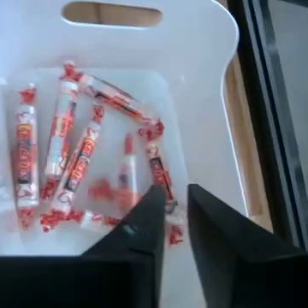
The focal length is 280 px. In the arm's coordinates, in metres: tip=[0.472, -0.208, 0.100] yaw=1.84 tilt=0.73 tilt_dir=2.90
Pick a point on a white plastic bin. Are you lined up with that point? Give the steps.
White plastic bin: at (100, 128)
Where the gripper would land, going straight down: (119, 210)
Gap right in the picture: about -0.016 m
Gap up in the picture: about 0.054 m
Picture right, in the arm's axes = (cos(yaw), sin(yaw)) = (cos(1.84), sin(1.84)) = (-0.266, 0.964)
Picture up, in the arm's axes = (-sin(yaw), cos(yaw)) = (-0.964, -0.266)
Move = gap right * picture right + gap up * picture up = -0.016 * (-0.266, 0.964) + 0.054 * (-0.964, -0.266) = (-0.048, -0.030) m
Target = tip + move = (0.472, -0.208) + (-0.048, -0.030) = (0.424, -0.238) m
Length of the move = sqrt((-0.048)^2 + (-0.030)^2) = 0.057 m
Lined up (within 0.02 m)? 0.057 >= 0.02, so no
